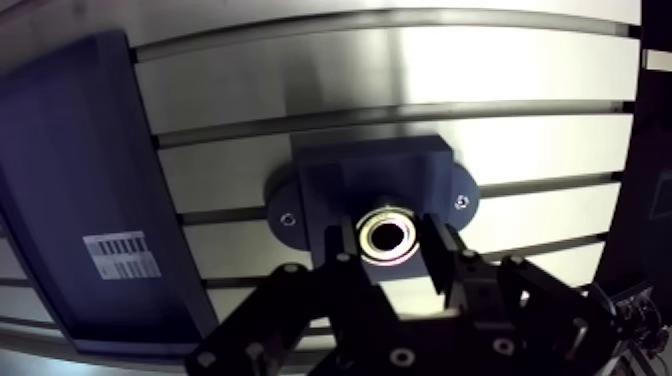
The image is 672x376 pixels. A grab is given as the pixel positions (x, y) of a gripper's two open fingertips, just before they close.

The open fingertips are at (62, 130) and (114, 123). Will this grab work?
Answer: No

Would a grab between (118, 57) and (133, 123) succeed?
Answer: No

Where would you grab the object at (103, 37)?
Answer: [[97, 91], [156, 89]]

